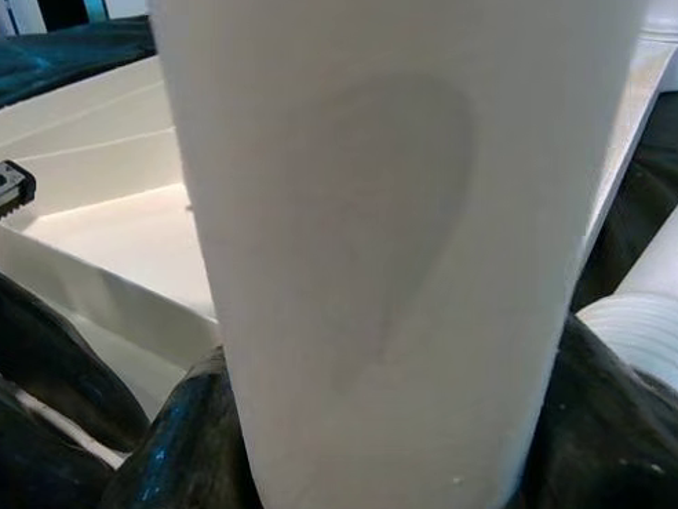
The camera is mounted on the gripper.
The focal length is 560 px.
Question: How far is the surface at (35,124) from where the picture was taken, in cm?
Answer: Its depth is about 37.3 cm.

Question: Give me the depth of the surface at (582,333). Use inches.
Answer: Around 2.7 in.

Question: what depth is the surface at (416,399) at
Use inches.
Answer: Maybe 2.1 in.

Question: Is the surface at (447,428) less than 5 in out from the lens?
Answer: Yes

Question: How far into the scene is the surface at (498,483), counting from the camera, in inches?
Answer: The camera is 2.4 in from the surface at (498,483).

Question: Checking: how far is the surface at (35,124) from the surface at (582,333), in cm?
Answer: approx 39.7 cm

